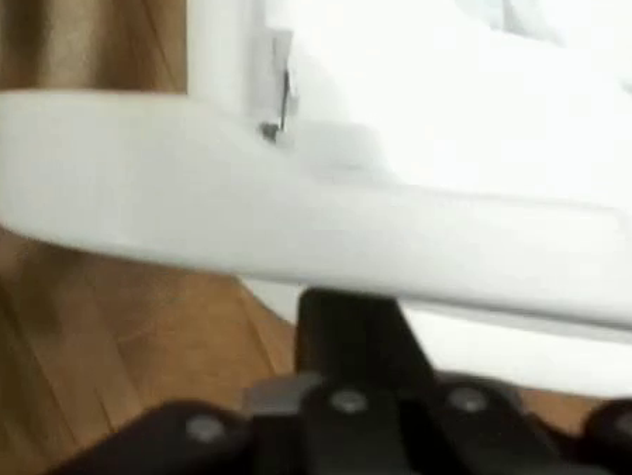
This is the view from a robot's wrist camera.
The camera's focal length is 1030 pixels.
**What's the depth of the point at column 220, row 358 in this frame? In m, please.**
1.073 m

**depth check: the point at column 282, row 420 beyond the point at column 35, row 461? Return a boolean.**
False

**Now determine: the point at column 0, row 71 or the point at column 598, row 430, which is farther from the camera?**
The point at column 0, row 71

